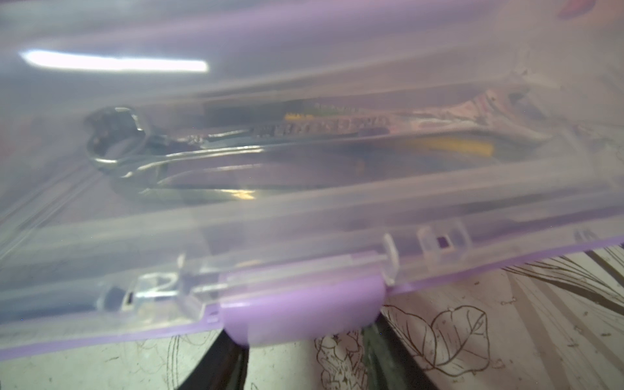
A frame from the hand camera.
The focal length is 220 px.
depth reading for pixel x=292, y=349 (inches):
4.9
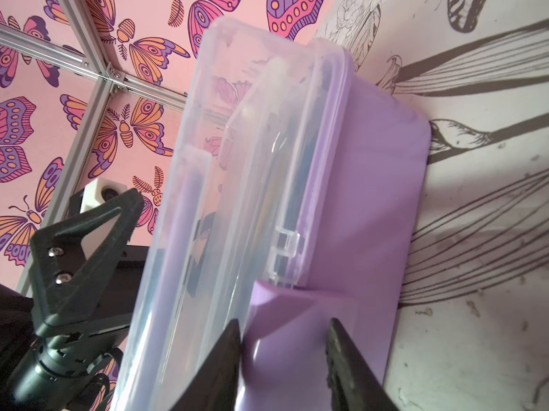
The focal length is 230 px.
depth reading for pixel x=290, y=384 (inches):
3.7
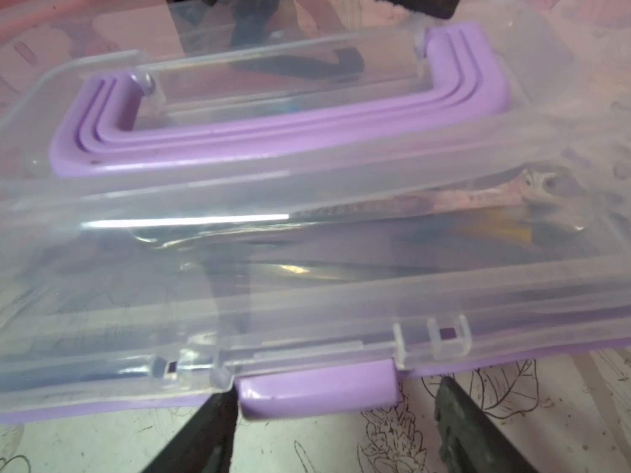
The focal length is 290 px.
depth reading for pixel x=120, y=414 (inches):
6.8
